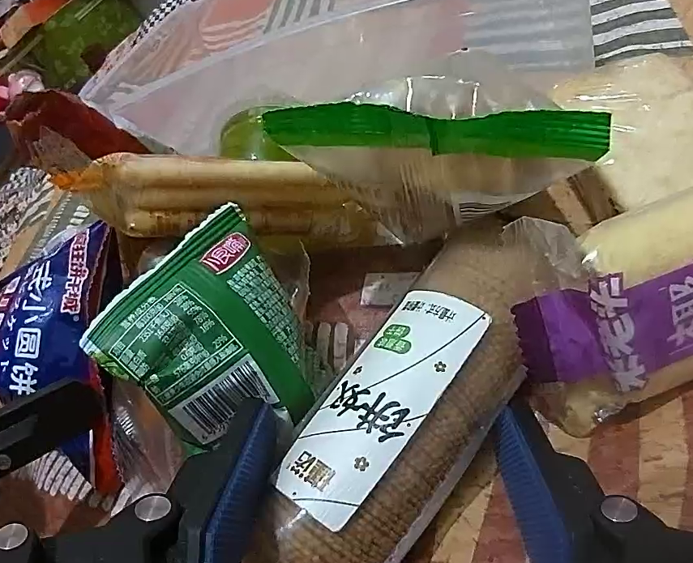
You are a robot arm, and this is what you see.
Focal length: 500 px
Prompt: Depth of the surface at <382, 475> from the viewer?
[A] 5 cm
[B] 17 cm
[C] 3 cm
[D] 9 cm
Response: [D]

Prompt: How distant is the surface at <284, 467> from the surface at <228, 523>?
[A] 2 cm
[B] 1 cm
Response: [A]

Prompt: The surface at <79, 420> and the surface at <484, 216>: distance?
[A] 27 cm
[B] 13 cm
[C] 3 cm
[D] 7 cm
Response: [B]

Prompt: The surface at <79, 420> is how far from the camera?
[A] 7 cm
[B] 14 cm
Response: [B]

